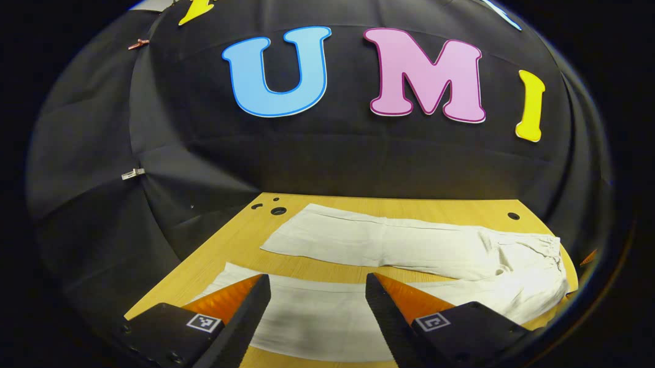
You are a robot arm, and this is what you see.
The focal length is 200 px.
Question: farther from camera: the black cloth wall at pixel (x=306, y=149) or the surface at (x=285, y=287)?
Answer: black cloth wall at pixel (x=306, y=149)

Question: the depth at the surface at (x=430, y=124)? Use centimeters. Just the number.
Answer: 44.4

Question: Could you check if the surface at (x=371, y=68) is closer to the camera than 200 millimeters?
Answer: No.

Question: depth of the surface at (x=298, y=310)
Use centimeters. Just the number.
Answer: 26.5

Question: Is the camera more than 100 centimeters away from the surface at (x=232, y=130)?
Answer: No.

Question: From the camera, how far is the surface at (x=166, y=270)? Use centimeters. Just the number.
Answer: 56.1

